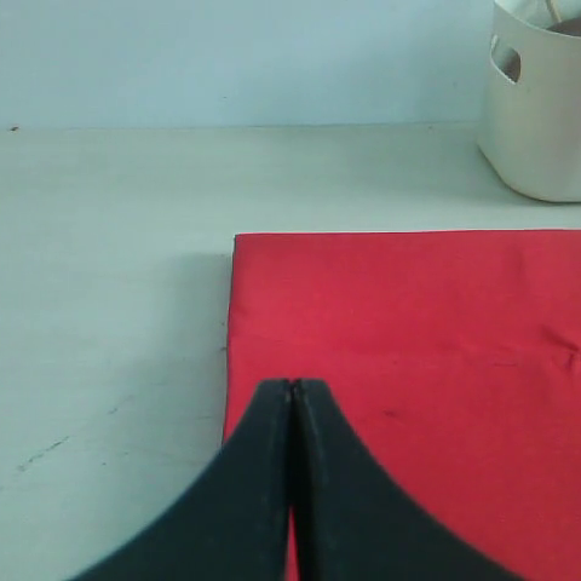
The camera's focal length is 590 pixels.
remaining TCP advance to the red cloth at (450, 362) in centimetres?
Only counting the approach direction, the red cloth at (450, 362) is forward of the fingertip plane by 21.4cm.
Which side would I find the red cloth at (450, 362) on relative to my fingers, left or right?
The red cloth at (450, 362) is positioned to the gripper's right.
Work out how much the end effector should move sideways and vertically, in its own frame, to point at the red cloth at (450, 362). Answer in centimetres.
The alignment correction needed for the red cloth at (450, 362) in the gripper's frame is 9.5cm right and 11.0cm down.
